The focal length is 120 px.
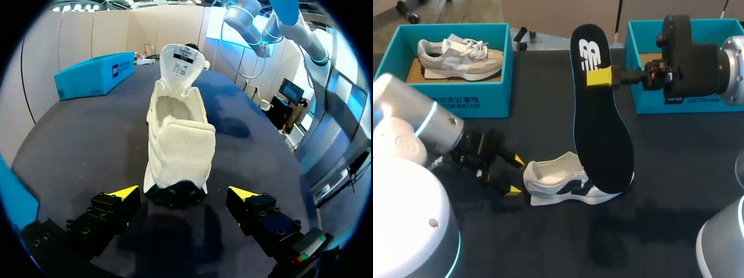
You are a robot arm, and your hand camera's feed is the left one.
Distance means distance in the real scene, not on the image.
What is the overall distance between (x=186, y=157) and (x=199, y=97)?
0.10 m

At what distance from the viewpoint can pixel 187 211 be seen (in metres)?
0.15

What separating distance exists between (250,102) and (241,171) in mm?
412

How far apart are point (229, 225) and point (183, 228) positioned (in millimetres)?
66

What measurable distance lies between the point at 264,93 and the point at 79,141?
8.960ft

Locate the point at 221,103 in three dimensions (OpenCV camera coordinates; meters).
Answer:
(0.136, -0.140, 0.415)

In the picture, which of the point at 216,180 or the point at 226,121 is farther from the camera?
the point at 226,121

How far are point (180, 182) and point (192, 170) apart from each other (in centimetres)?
1.7

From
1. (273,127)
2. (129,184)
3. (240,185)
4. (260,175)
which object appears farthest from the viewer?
(273,127)

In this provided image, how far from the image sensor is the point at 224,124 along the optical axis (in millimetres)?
315

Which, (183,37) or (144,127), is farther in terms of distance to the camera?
(183,37)

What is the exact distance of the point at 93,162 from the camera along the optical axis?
0.18 m

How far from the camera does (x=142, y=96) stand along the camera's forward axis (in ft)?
1.22

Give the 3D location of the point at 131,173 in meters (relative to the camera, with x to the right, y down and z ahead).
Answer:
(-0.085, 0.050, 0.180)

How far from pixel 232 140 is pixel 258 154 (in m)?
0.07

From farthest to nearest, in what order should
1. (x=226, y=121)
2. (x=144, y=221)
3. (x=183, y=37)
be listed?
(x=183, y=37), (x=226, y=121), (x=144, y=221)

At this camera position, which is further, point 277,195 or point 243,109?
point 243,109

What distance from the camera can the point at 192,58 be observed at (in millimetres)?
167

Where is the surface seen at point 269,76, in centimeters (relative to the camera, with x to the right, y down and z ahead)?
(163.2, -126.8, 168.0)

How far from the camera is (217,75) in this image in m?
0.78

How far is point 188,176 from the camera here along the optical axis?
0.336 ft

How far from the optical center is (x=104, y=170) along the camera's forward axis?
0.17 m

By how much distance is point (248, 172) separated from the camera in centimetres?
21.3
